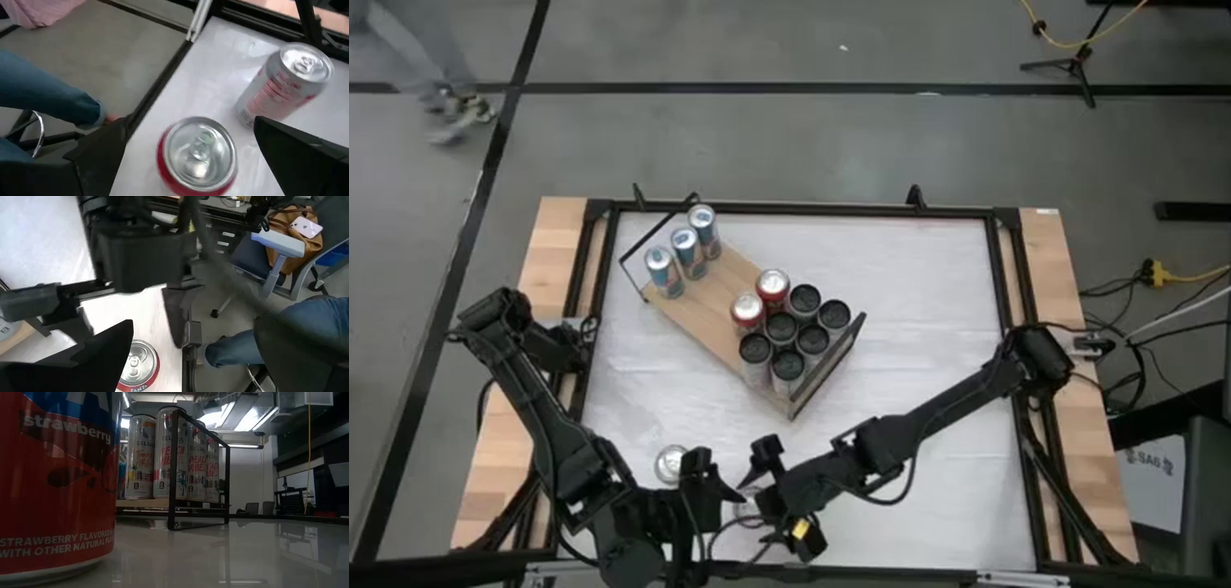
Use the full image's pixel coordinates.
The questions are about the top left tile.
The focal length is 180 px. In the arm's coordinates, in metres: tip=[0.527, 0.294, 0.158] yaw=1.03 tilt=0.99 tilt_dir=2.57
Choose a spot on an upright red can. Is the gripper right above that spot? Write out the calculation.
Upright red can: pixel (199, 155)
Where the gripper would land: (187, 143)
Error right in the picture ≈ 0.009 m
Error up in the picture ≈ -0.009 m
Picture right, in the arm's axes = (cos(yaw), sin(yaw)) = (cos(1.03), sin(1.03)) = (0.515, 0.857)
Picture up, in the arm's axes = (-sin(yaw), cos(yaw)) = (-0.857, 0.515)
Move = error right · picture right + error up · picture up = 0.009 · (0.515, 0.857) + (-0.009) · (-0.857, 0.515) = (0.012, 0.003) m
Target = tip + move = (0.527, 0.294) + (0.012, 0.003) = (0.539, 0.297) m
Distance to move = √(0.012² + 0.003²) = 0.012 m
Lined up (within 0.02 m)? 0.012 < 0.02, so yes
